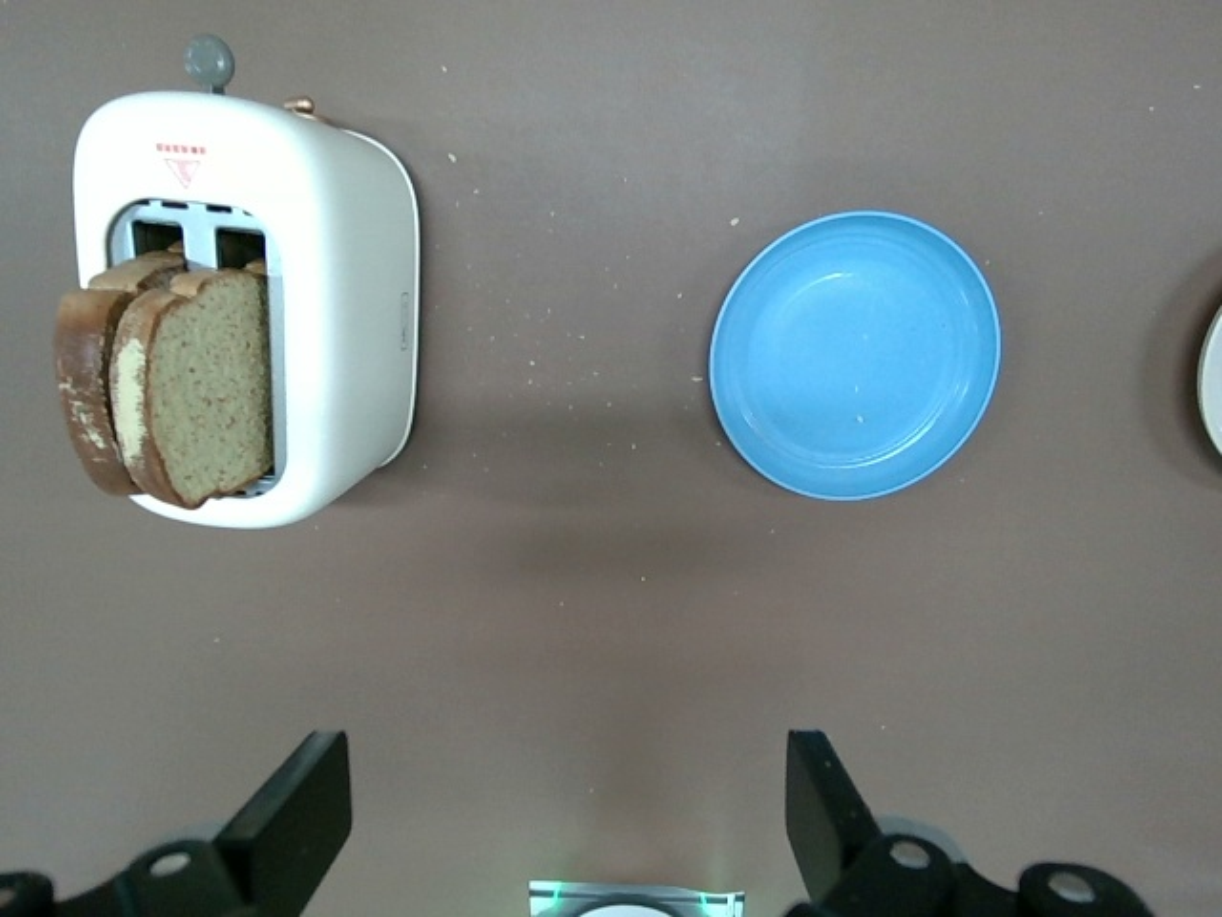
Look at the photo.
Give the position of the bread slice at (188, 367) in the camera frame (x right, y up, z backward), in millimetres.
[-194, 45, -332]
